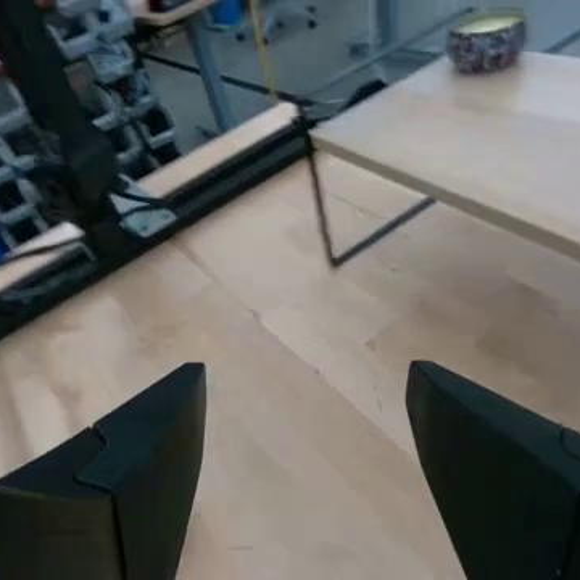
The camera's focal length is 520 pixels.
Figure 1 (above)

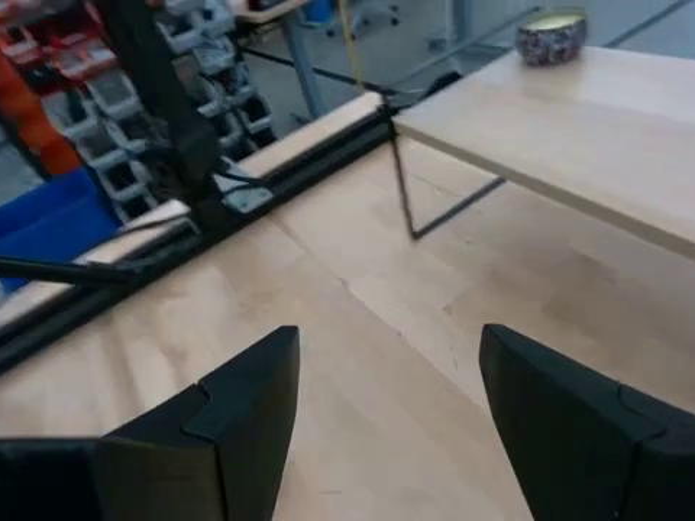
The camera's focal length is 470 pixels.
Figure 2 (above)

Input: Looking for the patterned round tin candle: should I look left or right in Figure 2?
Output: right
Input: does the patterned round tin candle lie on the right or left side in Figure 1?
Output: right
